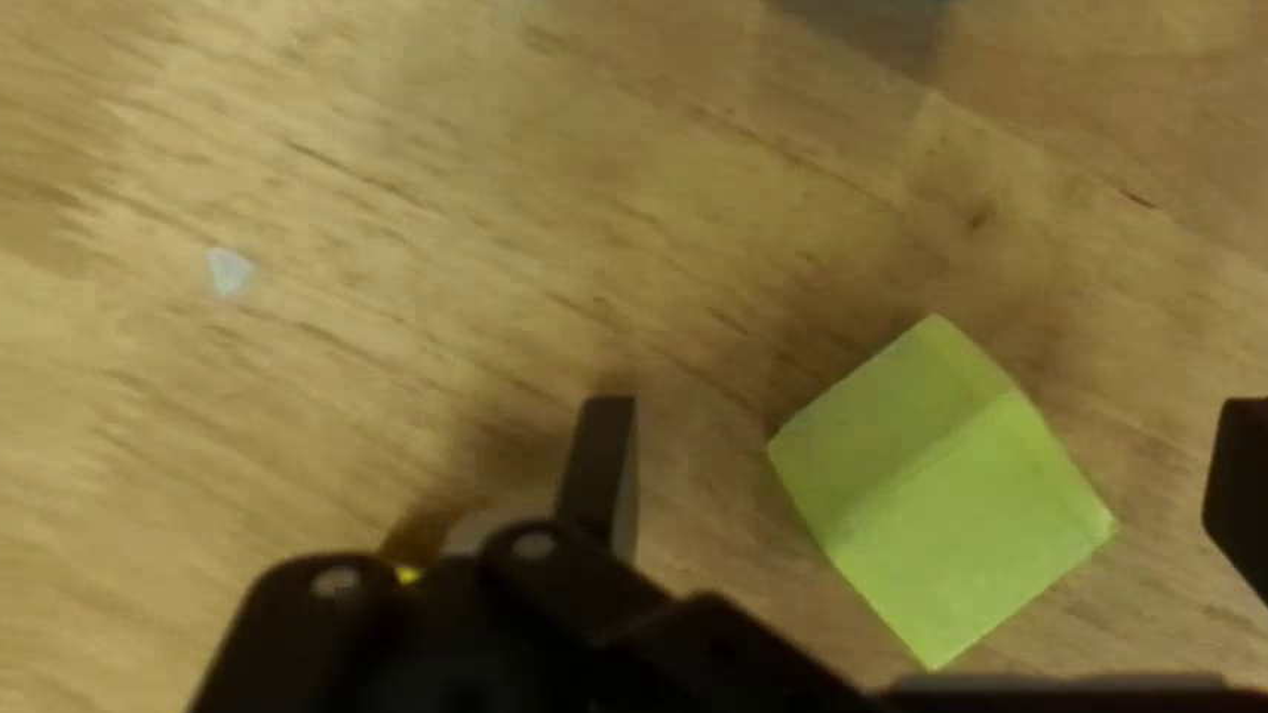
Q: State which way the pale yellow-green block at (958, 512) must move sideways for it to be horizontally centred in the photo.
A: Left.
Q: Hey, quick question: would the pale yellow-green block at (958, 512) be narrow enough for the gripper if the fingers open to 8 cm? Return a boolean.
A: True
